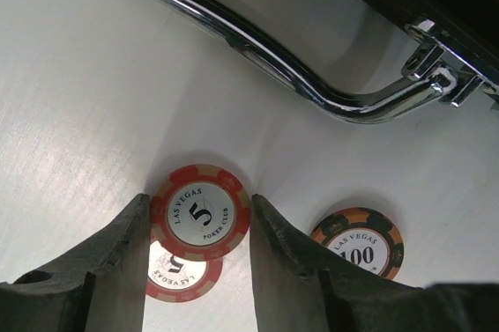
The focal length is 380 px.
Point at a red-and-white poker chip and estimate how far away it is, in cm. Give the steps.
Position in the image: (201, 198)
Opposite edges: (200, 165), (200, 261)
Span in pixels = 261 - 165 = 96 px
Real span ~ 4.0 cm
Distance = focal length * real span / span in pixels = 380 * 4.0 / 96 = 15.8 cm
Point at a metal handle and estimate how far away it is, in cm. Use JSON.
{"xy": [372, 107], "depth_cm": 13.0}
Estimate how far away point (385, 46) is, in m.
0.135
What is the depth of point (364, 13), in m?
0.131
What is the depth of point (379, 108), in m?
0.129
